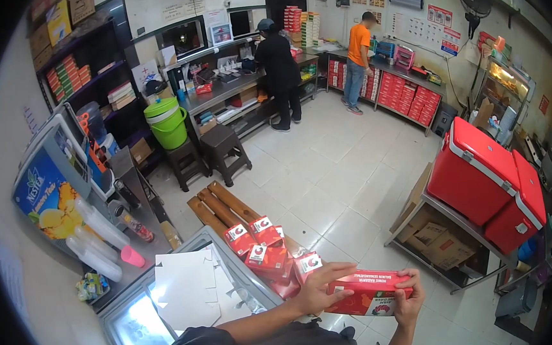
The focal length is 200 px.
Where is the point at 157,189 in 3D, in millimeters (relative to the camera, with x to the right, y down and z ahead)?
(-1442, 213, 2083)

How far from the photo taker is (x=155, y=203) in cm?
177.1

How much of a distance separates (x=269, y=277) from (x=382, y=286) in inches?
24.65

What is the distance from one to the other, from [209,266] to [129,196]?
2.073 feet

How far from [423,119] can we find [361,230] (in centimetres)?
189.1

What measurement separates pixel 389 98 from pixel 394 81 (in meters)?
0.27

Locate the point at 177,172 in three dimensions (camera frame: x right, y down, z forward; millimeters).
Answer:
(-1073, 1, 1961)

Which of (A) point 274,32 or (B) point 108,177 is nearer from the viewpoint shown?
(B) point 108,177

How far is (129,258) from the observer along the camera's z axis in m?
0.62

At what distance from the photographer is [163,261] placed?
0.70 meters

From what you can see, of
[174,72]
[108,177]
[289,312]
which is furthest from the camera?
[174,72]

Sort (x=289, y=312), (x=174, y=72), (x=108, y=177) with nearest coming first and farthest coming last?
(x=289, y=312) < (x=108, y=177) < (x=174, y=72)

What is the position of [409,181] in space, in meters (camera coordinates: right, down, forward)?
(1.474, 0.108, 1.818)

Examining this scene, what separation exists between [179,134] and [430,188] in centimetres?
196.2

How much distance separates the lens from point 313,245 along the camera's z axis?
5.152ft

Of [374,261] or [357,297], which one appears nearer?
[357,297]

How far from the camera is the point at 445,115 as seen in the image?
77.27 inches

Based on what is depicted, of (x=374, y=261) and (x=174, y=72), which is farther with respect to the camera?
(x=174, y=72)

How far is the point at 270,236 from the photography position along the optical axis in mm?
962

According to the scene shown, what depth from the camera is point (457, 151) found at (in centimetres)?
58.6

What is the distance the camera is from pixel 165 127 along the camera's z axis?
4.899ft

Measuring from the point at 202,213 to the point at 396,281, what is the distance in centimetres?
128.1

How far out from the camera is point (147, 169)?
6.808 feet
